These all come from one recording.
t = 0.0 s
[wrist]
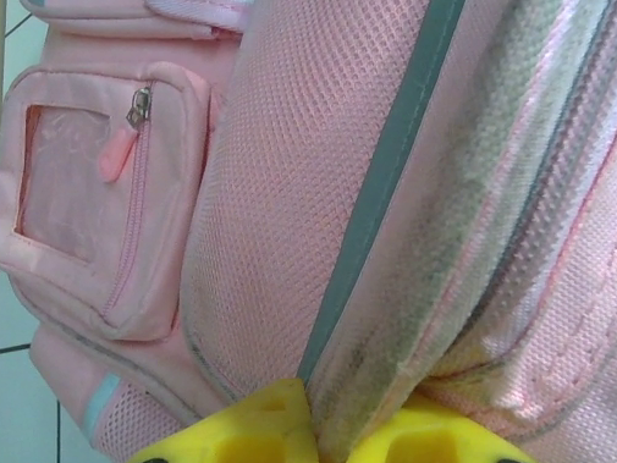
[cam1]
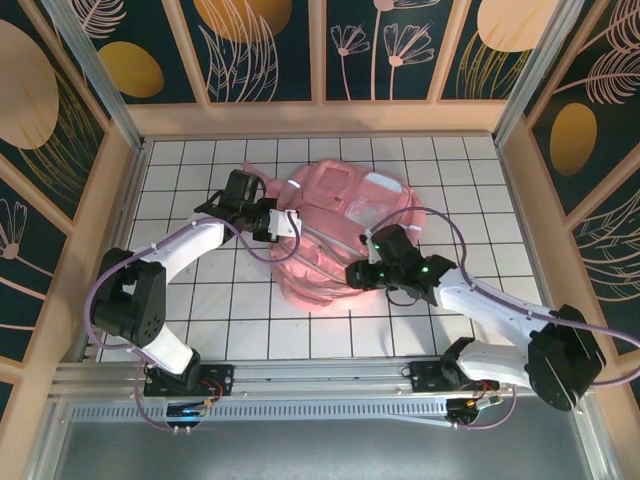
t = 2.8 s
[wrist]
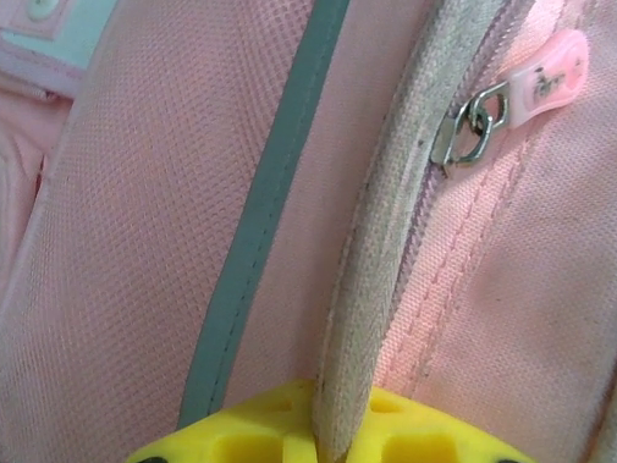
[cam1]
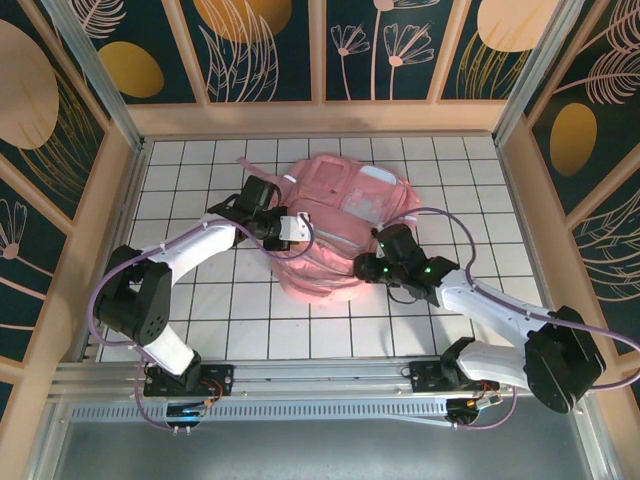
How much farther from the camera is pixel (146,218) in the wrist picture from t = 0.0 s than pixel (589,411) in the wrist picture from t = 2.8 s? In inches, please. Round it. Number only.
3
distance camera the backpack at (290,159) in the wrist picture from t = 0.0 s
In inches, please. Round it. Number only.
5
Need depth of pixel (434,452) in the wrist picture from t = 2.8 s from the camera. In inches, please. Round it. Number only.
3
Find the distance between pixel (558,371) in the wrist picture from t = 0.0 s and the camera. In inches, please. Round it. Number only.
3
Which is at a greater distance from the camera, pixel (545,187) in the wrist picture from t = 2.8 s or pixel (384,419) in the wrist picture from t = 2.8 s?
pixel (545,187) in the wrist picture from t = 2.8 s
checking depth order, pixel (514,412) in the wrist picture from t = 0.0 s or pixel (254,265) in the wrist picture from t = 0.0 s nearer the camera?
pixel (514,412) in the wrist picture from t = 0.0 s
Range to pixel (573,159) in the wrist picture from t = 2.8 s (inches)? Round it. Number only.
5
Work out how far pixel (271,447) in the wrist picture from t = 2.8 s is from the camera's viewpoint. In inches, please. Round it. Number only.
3
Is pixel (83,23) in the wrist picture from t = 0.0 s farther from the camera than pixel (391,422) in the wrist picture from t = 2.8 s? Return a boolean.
True
